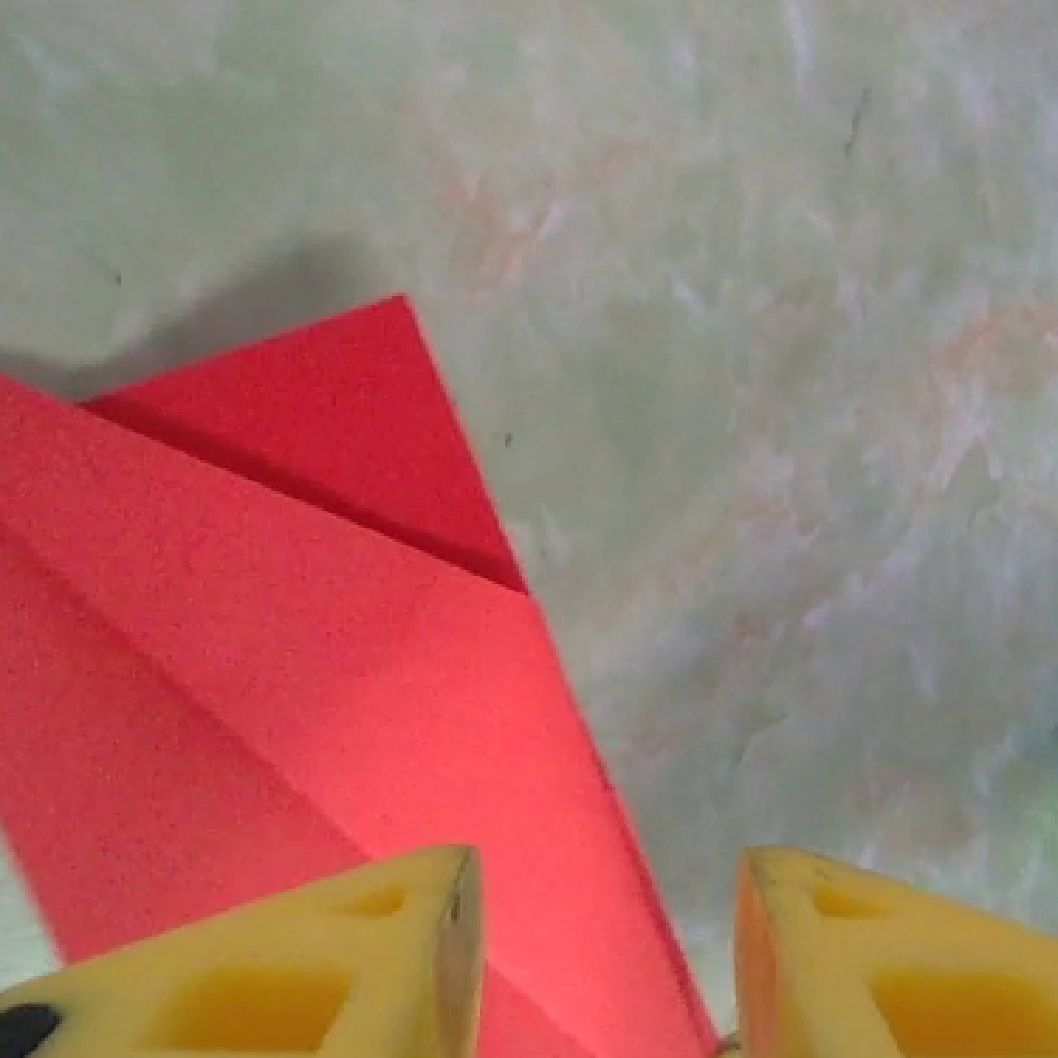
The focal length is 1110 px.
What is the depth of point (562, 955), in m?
0.203
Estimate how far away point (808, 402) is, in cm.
33.6
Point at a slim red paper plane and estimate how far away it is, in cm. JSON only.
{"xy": [221, 619], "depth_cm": 18.3}
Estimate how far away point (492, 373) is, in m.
0.246
